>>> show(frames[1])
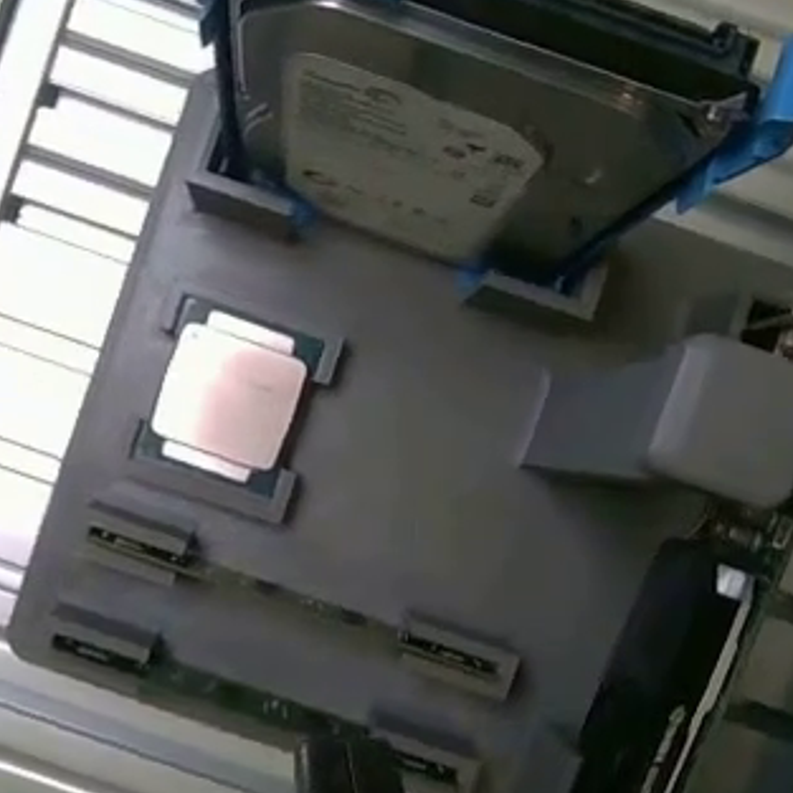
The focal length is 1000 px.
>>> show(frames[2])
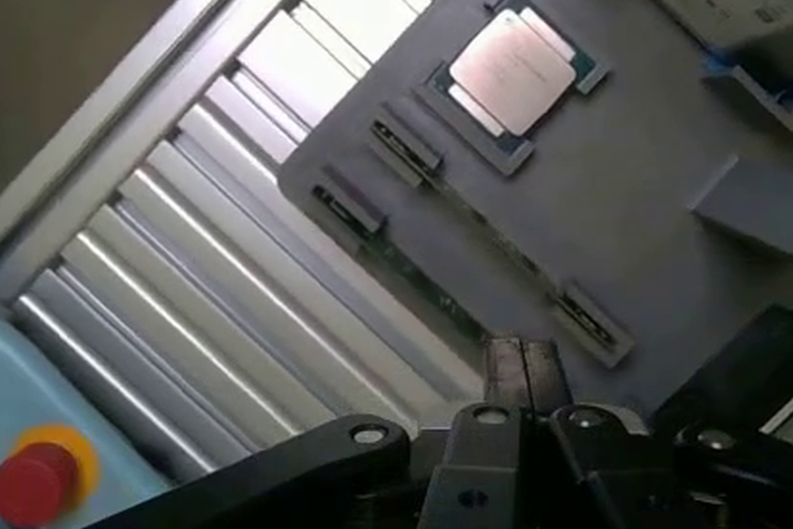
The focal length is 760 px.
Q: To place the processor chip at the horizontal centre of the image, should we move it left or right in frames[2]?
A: left
